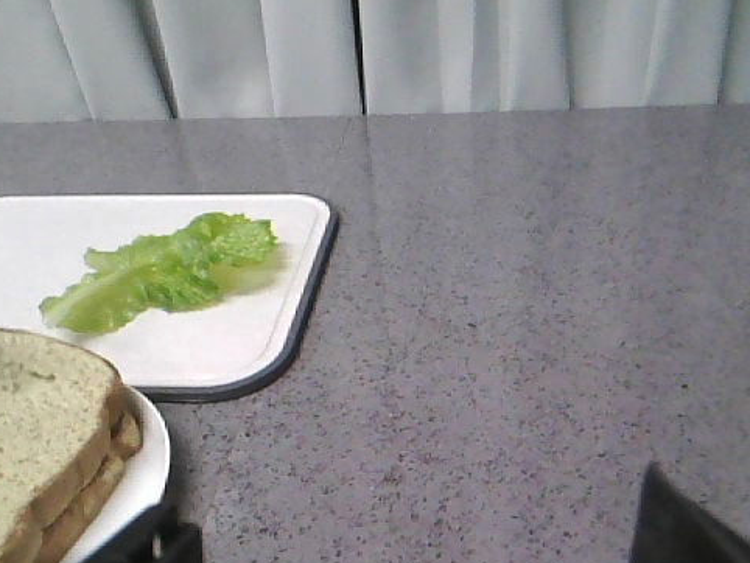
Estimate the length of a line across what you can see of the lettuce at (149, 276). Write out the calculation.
Physical size ≈ 15.1 cm
Edge pixels: (41, 310), (276, 238)
Size in pixels = √((276 - 41)² + (310 - 238)²) = 246 px
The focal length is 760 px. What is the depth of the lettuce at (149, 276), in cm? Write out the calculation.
Depth = focal length · physical size / size in pixels = 760 · 15.1 / 246 = 46.7 cm
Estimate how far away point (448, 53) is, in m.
0.727
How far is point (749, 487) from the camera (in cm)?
35.6
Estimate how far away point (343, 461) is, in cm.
38.4
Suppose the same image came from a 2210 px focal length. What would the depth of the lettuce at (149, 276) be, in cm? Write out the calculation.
Depth = focal length · physical size / size in pixels = 2210 · 15.1 / 246 = 135.7 cm
